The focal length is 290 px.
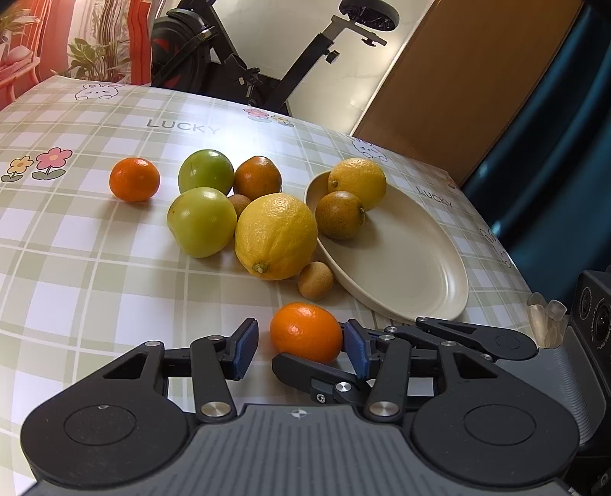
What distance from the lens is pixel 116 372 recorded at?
0.070 meters

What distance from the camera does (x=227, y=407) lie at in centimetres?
6.0

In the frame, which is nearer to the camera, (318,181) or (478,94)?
(318,181)

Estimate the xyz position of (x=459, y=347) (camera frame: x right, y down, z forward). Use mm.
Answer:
(58, 32, 89)

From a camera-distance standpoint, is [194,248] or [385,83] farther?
[385,83]

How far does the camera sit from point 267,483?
0.037 meters

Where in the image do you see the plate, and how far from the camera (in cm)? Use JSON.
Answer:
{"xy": [420, 275], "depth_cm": 27.6}

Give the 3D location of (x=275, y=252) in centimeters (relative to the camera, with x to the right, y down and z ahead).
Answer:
(-1.5, -0.3, 16.8)

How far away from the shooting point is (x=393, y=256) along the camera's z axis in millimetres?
277

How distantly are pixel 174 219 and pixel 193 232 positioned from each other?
0.050 ft

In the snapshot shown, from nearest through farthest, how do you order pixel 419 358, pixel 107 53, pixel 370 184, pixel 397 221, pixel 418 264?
pixel 419 358
pixel 370 184
pixel 418 264
pixel 397 221
pixel 107 53

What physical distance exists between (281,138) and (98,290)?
302 millimetres

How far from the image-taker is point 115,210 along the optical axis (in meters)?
0.185

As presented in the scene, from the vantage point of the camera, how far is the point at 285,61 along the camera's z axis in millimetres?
1065

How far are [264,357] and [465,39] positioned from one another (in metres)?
0.716

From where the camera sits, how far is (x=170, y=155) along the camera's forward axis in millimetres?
251

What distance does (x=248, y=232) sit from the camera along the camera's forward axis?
0.171m

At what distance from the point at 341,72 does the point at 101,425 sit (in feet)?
4.307
